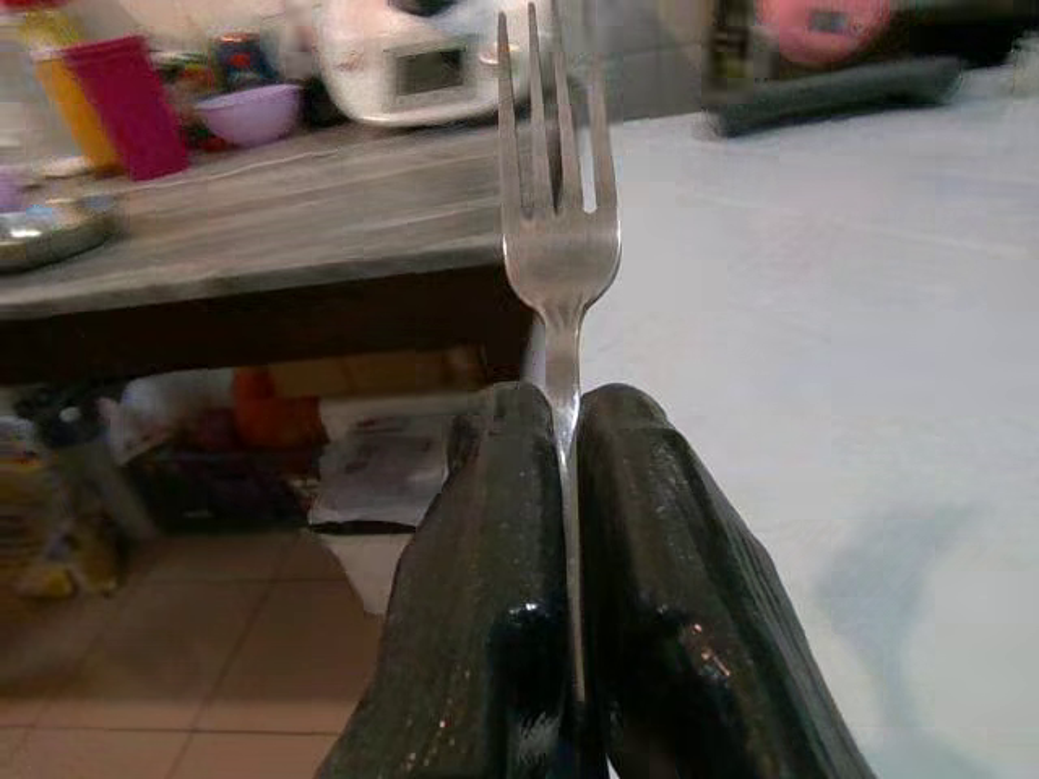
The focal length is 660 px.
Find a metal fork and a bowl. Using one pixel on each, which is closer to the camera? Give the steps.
Metal fork: pixel (560, 247), depth ≈ 12.2 cm
Bowl: pixel (250, 117), depth ≈ 88.5 cm
Depths: 12.2 < 88.5
Closer: metal fork
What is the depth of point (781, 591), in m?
0.064
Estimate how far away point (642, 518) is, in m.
0.065
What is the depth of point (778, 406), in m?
0.225
